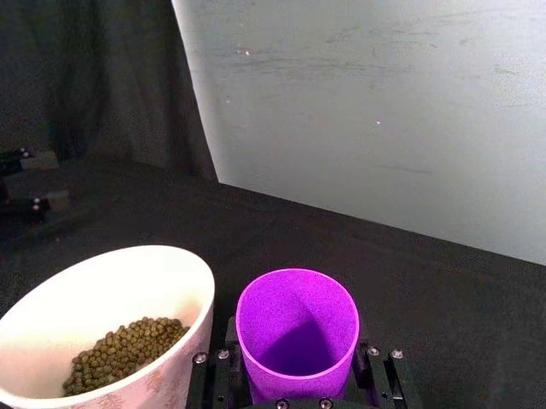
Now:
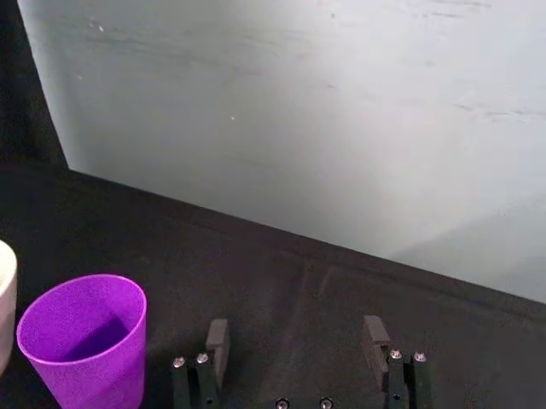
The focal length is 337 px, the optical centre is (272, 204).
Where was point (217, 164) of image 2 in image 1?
[361, 174]
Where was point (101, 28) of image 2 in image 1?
[247, 53]
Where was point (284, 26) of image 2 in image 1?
[444, 11]
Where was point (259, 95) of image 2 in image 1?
[411, 94]
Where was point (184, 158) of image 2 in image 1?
[326, 168]
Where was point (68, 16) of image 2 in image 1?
[220, 47]
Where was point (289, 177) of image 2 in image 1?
[449, 184]
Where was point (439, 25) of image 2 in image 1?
out of view
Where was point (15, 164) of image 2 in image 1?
[184, 181]
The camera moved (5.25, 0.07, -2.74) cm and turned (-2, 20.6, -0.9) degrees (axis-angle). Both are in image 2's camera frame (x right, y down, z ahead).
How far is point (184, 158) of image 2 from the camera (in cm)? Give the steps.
Same point in image 1: (326, 168)
Lens distortion: small
Corrected for the turn = (326, 168) rotated by (2, -20.6, 0.9) degrees = (204, 156)
Disparity in x = 204 - 184 = 20 px
Pixels from centre = 204 - 272 = -68 px
Depth = (focal length * move right - pixels from centre * move ahead) / disparity = (337 * 5.25 - (-68) * (-2.74)) / 20 = (1769.25 - 186.32) / 20 = 1582.93 / 20 = 79.1 cm
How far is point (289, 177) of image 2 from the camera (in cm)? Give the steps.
Same point in image 1: (449, 184)
Lens distortion: small
Corrected for the turn = (449, 184) rotated by (2, -20.6, 0.9) degrees = (315, 176)
Disparity in x = 315 - 289 = 26 px
Pixels from centre = 315 - 272 = 43 px
Depth = (focal length * move right - pixels from centre * move ahead) / disparity = (337 * 5.25 - 43 * (-2.74)) / 26 = (1769.25 - (-117.82)) / 26 = 1887.07 / 26 = 72.6 cm
